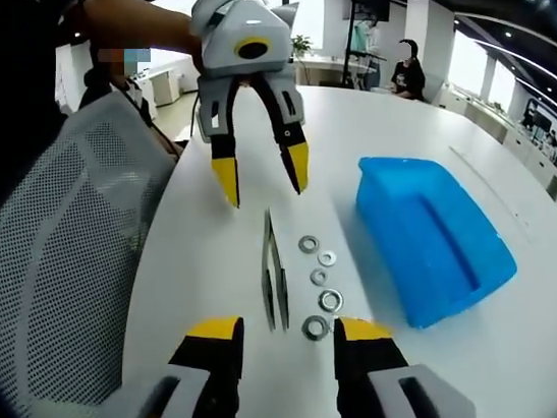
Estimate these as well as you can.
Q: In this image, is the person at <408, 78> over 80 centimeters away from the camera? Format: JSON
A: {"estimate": true}
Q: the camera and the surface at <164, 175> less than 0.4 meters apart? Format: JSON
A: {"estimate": true}
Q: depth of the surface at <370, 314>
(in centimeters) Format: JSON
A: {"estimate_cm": 14.0}
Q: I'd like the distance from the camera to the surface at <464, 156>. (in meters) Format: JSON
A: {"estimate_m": 0.355}
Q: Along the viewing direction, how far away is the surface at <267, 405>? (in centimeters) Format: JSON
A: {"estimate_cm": 9.5}
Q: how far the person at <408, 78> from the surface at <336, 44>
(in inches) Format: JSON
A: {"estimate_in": 79.4}
